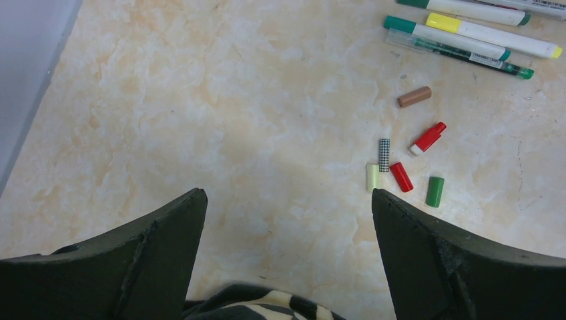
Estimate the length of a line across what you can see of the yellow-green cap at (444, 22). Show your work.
Actual size: about 3.1 cm
Endpoints: (428, 18), (459, 27)
Size in pixels = sqrt((459 - 428)^2 + (27 - 18)^2) = 32 px
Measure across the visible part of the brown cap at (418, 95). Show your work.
Actual size: about 3.3 cm
Endpoints: (399, 103), (431, 90)
Size in pixels = sqrt((431 - 399)^2 + (103 - 90)^2) = 35 px
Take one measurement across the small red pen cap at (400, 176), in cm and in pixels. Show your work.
Actual size: about 3.1 cm
Endpoints: (394, 164), (408, 191)
Size in pixels = sqrt((408 - 394)^2 + (191 - 164)^2) = 30 px
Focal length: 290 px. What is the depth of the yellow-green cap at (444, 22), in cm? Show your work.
Depth = focal length * actual size / size in pixels = 290 * 3.1 / 32 = 28.1 cm
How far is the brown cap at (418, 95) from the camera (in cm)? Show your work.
Depth = focal length * actual size / size in pixels = 290 * 3.3 / 35 = 27.3 cm
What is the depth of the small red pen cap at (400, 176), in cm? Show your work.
Depth = focal length * actual size / size in pixels = 290 * 3.1 / 30 = 30.0 cm
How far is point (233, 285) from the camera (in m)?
0.340
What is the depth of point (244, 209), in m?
0.340
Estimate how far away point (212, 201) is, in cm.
34.8
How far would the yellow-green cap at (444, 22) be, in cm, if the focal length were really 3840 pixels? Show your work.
Depth = focal length * actual size / size in pixels = 3840 * 3.1 / 32 = 372.0 cm
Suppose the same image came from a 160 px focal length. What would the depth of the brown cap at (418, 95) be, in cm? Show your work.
Depth = focal length * actual size / size in pixels = 160 * 3.3 / 35 = 15.1 cm
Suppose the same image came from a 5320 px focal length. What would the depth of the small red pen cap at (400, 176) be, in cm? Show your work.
Depth = focal length * actual size / size in pixels = 5320 * 3.1 / 30 = 549.7 cm
